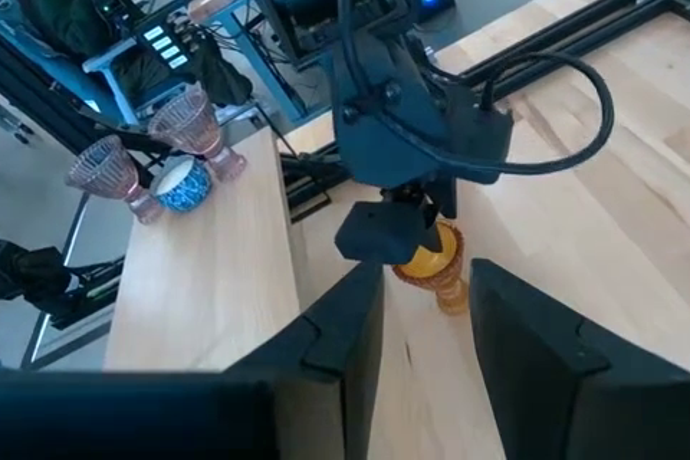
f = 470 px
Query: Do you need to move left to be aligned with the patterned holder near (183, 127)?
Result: yes
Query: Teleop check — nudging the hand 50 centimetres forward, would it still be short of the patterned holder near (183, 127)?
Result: no
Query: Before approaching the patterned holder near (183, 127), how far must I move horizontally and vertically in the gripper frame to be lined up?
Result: left 21.8 centimetres / down 4.1 centimetres
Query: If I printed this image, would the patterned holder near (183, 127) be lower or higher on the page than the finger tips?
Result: higher
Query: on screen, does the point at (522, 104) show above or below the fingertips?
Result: above
